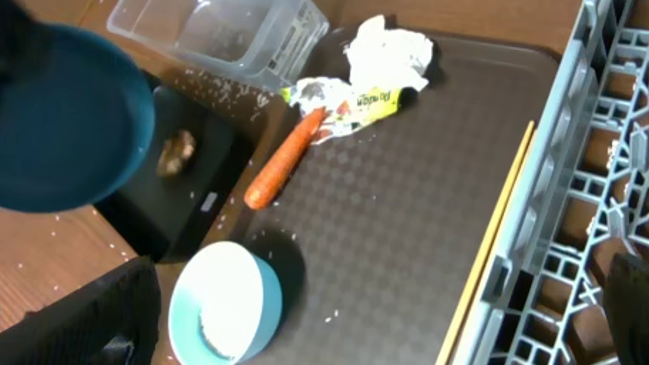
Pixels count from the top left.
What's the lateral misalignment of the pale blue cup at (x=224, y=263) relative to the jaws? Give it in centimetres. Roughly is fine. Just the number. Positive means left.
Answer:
17
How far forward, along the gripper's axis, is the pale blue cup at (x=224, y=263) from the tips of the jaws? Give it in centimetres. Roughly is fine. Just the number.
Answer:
30
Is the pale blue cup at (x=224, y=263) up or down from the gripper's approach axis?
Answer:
down
